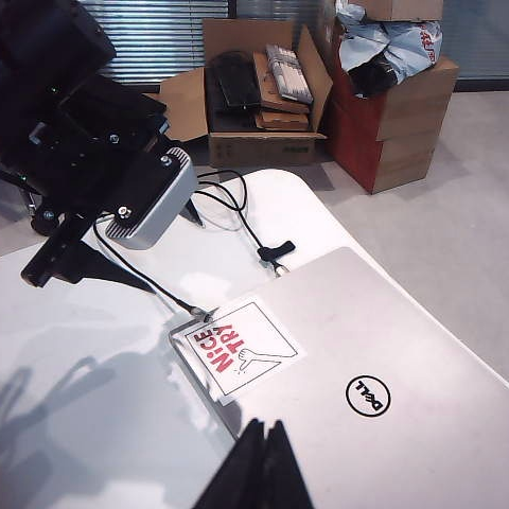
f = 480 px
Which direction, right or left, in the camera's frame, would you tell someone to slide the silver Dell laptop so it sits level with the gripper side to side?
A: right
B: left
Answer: B: left
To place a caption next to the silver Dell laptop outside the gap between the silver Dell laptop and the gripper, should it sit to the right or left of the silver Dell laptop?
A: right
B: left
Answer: A: right
